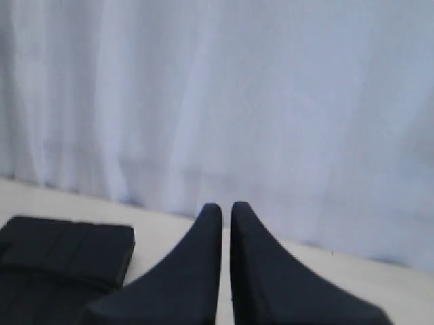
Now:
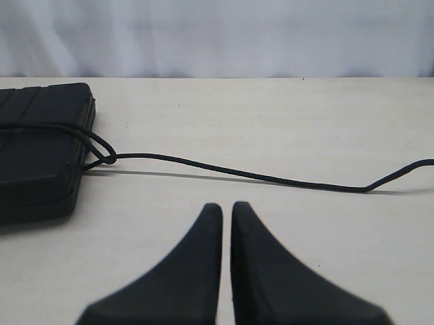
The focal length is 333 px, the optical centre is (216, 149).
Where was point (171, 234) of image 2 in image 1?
out of view
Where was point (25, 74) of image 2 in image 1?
[80, 191]
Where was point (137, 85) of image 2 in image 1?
[175, 225]
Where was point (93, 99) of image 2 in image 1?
[134, 242]
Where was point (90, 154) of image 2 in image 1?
hidden
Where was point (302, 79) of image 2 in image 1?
[331, 253]
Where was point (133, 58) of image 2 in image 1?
[177, 198]
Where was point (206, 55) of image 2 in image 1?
hidden
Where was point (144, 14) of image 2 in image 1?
[196, 166]
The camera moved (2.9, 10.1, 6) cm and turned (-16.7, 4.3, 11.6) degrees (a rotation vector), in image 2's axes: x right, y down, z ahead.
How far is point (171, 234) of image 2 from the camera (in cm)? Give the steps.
Match in image 1: out of view, so can't triangulate
Depth by eye ≈ 35.5 cm
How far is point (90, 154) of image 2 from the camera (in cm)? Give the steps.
Match in image 1: hidden, so can't triangulate
Depth by eye ≈ 47.6 cm
